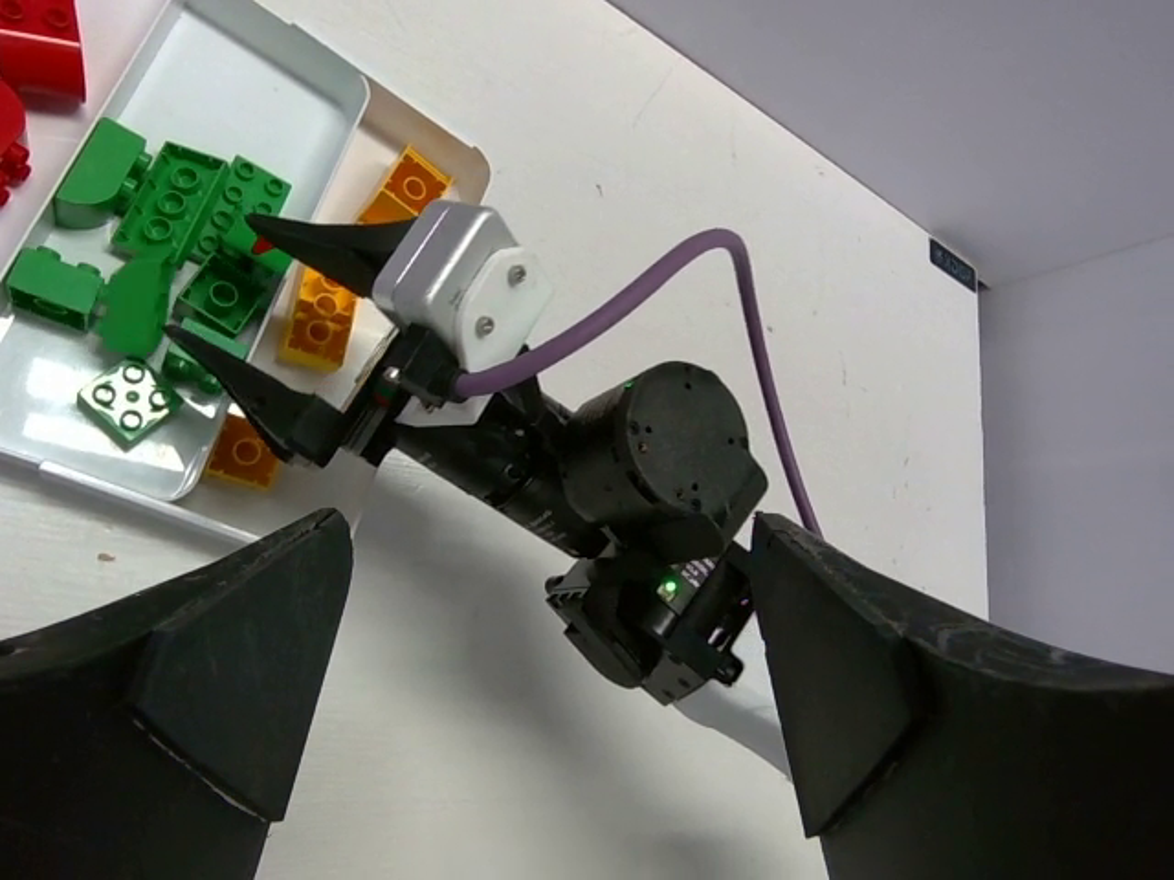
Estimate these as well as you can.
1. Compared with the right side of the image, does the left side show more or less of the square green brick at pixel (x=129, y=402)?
More
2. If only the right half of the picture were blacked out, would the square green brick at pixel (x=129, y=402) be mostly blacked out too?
No
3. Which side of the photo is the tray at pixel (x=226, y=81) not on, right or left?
Right
